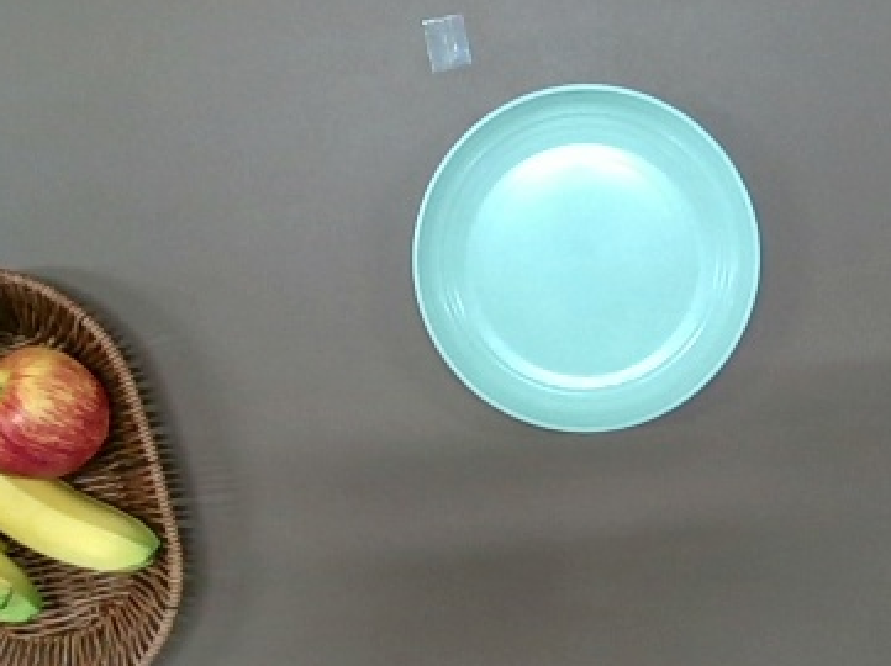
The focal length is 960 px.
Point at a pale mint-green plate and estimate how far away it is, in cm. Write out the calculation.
Location: (588, 257)
Endpoints: (410, 259), (761, 259)
Apparent size = 761 − 410 = 351 px
Actual size ≈ 19.8 cm
Distance = focal length × actual size ÷ apparent size = 960 × 19.8 ÷ 351 = 54.2 cm
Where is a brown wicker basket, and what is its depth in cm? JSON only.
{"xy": [124, 457], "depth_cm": 58.5}
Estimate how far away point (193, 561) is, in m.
0.601
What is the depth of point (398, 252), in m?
0.572
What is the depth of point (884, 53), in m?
0.547
